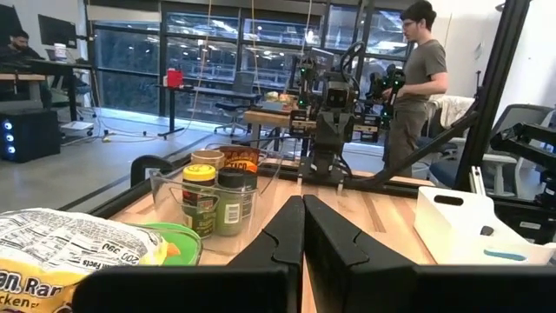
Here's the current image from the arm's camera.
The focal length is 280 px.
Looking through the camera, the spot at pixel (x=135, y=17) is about 4.4 meters away.
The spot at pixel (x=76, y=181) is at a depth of 2.6 meters.
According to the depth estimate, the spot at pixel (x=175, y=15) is 4.3 meters from the camera.
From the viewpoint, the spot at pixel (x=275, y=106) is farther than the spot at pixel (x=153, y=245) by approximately 2.0 meters.
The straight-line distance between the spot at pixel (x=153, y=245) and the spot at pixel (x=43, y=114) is 3.8 meters.
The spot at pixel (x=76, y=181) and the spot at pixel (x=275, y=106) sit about 2.0 meters from each other.
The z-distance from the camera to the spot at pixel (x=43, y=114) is 3.0 meters.
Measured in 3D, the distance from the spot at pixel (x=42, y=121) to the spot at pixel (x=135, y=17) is 2.3 meters.
